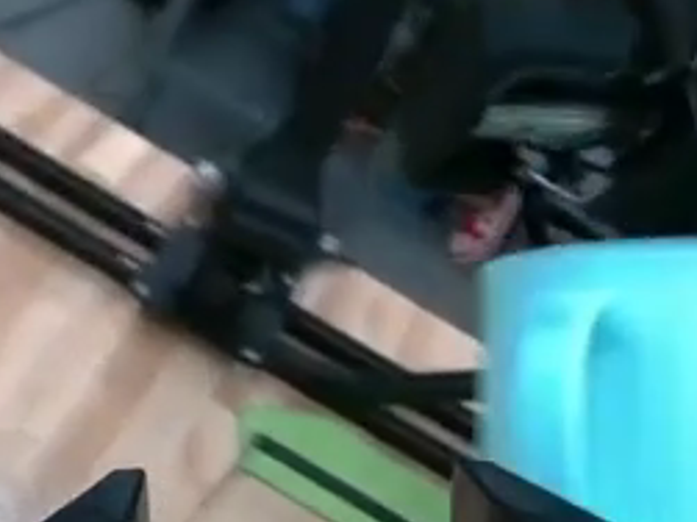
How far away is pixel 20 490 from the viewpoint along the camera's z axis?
0.58 metres

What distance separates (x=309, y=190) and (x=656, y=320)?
49.3 centimetres

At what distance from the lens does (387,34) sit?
2.016ft

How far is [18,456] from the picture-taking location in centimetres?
59.9

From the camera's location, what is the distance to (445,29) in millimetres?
238

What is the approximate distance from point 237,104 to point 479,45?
6.559ft

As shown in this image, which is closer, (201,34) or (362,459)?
(362,459)

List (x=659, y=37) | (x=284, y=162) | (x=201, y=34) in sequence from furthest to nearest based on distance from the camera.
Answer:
(x=201, y=34), (x=284, y=162), (x=659, y=37)

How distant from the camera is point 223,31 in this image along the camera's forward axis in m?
2.34

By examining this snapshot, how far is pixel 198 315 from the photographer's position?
0.75 meters

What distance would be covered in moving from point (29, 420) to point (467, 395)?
34.1 cm

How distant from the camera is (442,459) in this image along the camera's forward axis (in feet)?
2.55

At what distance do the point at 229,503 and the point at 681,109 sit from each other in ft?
1.07

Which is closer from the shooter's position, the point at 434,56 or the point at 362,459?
the point at 434,56

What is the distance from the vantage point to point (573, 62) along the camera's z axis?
227 millimetres

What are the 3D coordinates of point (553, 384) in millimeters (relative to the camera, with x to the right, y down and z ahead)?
(44, 28, 206)

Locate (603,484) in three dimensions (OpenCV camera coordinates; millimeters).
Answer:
(56, 50, 206)

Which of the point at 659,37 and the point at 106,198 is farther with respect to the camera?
the point at 106,198

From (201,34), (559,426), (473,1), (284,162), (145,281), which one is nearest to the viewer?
(559,426)

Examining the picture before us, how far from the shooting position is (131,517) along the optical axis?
0.09 m

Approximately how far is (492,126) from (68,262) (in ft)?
1.91

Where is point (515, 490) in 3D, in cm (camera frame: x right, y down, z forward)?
(1.7, 2.5, 9.8)

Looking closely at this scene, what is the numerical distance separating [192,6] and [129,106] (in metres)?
0.31
